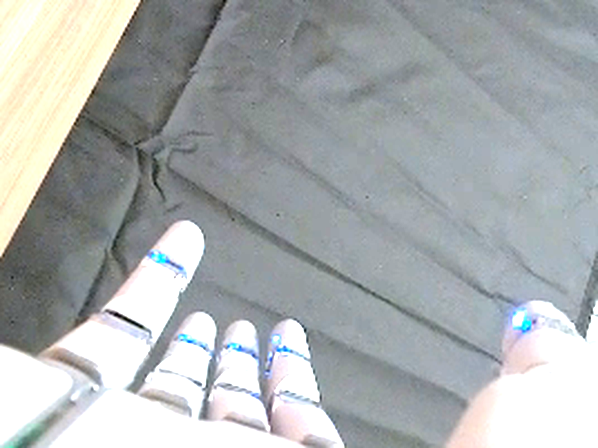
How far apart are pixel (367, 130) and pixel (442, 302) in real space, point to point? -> About 27.5 cm.
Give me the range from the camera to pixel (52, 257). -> About 57.1 cm.
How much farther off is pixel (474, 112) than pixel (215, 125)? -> About 15.7 cm.
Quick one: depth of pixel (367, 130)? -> About 77.7 cm.
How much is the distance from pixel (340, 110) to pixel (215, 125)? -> About 19.3 cm.
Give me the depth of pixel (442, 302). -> About 76.7 cm.
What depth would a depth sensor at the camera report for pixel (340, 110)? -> About 76.3 cm.
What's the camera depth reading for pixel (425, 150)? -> About 80.7 cm.
